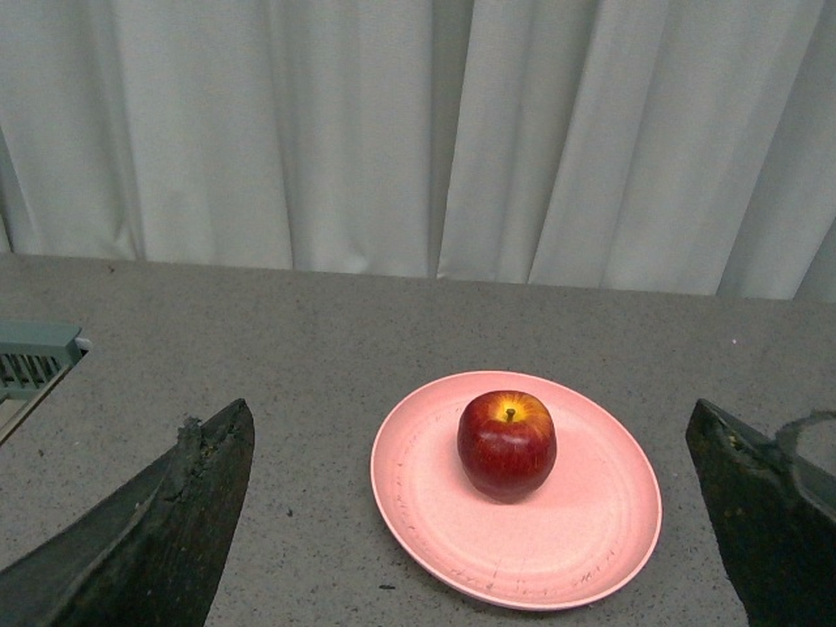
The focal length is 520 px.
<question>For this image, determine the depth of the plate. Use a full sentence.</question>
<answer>Seen from the camera, the plate lies at a depth of 383 mm.</answer>
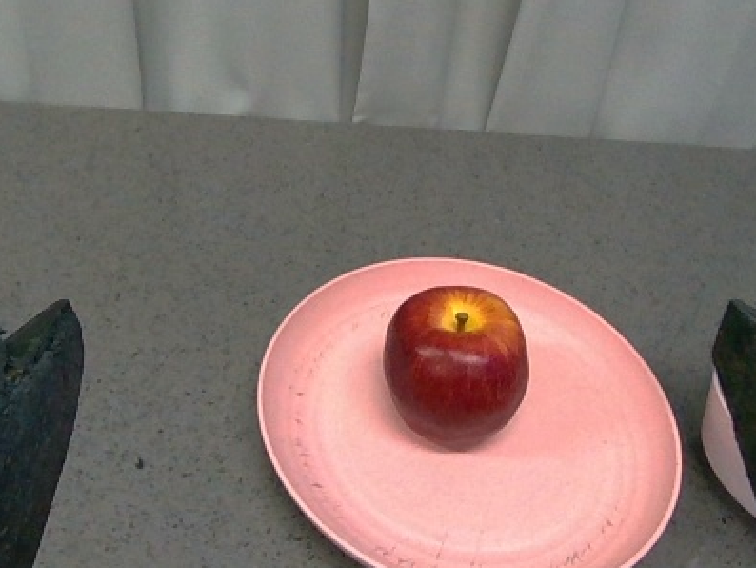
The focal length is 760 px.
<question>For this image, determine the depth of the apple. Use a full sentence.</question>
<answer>Seen from the camera, the apple lies at a depth of 378 mm.</answer>
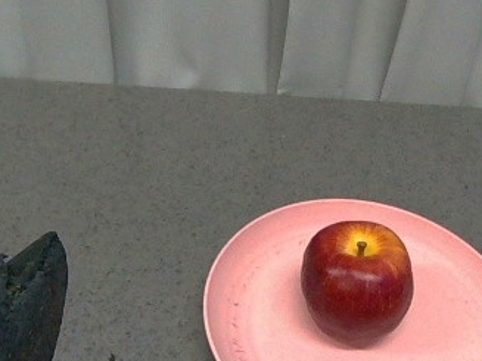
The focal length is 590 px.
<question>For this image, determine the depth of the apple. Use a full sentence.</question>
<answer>Seen from the camera, the apple lies at a depth of 383 mm.</answer>
